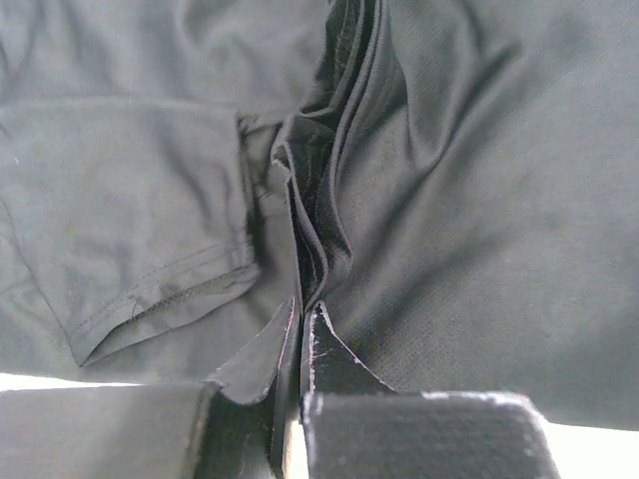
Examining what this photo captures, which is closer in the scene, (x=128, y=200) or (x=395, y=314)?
(x=395, y=314)

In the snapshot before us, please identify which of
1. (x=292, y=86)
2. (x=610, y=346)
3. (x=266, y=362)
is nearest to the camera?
(x=266, y=362)

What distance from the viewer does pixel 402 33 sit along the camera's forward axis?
0.591ft

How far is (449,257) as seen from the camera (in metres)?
0.179

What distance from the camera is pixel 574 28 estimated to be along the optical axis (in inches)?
6.80

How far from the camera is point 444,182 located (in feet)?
0.588

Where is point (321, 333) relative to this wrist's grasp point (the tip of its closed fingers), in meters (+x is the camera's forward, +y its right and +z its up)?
(-0.043, 0.007, 0.000)

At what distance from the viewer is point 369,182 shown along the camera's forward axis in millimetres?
179

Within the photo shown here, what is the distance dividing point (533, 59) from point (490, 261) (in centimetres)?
9.4

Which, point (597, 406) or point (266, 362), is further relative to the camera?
point (597, 406)

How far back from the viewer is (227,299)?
0.670ft

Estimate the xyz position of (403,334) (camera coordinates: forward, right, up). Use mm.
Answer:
(177, 36, -42)

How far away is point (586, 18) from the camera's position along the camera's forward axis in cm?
17.2

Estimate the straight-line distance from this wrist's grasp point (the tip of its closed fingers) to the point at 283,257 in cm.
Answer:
5.5

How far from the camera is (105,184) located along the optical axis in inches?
8.59

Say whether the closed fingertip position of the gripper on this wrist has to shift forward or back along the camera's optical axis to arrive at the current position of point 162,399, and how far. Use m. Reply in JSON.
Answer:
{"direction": "back", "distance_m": 0.115}

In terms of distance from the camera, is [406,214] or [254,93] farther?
[254,93]

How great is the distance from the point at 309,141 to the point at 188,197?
7.7cm

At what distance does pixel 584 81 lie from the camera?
0.172 meters

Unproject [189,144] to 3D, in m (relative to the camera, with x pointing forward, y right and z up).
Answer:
(0.208, -0.074, 0.053)

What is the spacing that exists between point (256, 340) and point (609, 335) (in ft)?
0.505

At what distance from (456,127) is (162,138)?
0.153m

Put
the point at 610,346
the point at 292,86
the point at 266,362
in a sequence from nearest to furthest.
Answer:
1. the point at 266,362
2. the point at 610,346
3. the point at 292,86

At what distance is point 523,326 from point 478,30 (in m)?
0.137

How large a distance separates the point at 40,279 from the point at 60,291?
16 mm

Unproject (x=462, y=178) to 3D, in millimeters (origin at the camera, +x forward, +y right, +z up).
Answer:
(179, 63, 30)

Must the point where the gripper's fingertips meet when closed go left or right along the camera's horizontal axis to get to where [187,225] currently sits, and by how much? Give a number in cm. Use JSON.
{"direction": "left", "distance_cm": 6.6}
